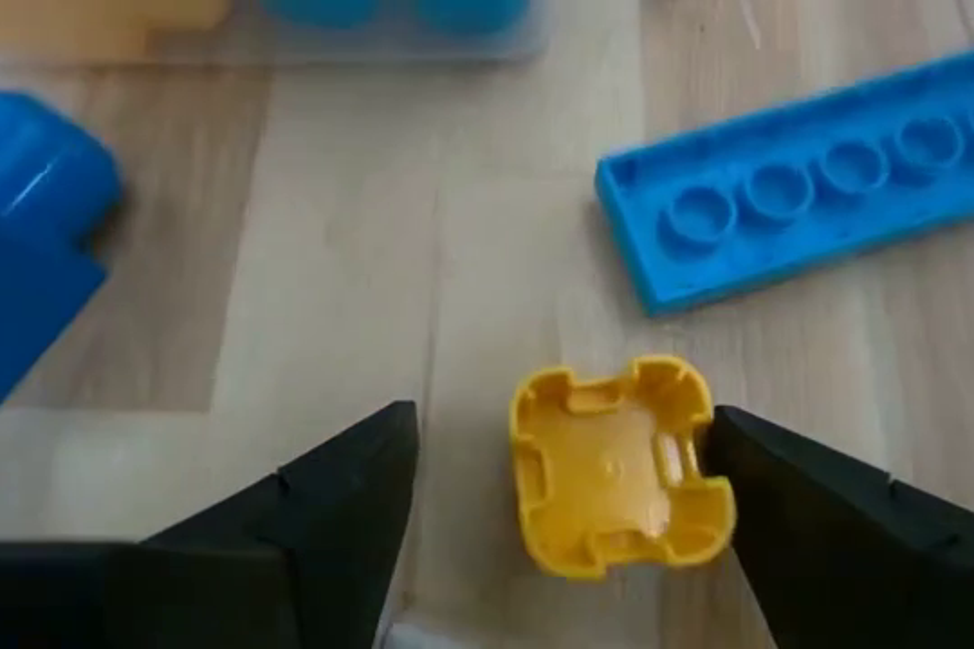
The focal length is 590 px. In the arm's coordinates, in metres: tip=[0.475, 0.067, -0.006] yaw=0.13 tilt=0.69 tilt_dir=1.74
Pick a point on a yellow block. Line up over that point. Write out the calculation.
Yellow block: at (621, 467)
Spot straight below the gripper: (565, 426)
Offset right in the image ~ 0.009 m
Offset up in the image ~ -0.008 m
Image right, in the arm's axes = (cos(yaw), sin(yaw)) = (cos(0.13), sin(0.13)) = (0.992, 0.130)
Image up, in the arm's axes = (-sin(yaw), cos(yaw)) = (-0.130, 0.992)
Move = offset right * image right + offset up * image up = 0.009 * (0.992, 0.130) + (-0.008) * (-0.130, 0.992) = (0.010, -0.007) m
Goal = tip + move = (0.475, 0.067) + (0.010, -0.007) = (0.485, 0.060) m
Length of the move = sqrt(0.010**2 + (-0.007)**2) = 0.012 m
Lined up already (within 0.02 m)? 0.012 < 0.02, so yes
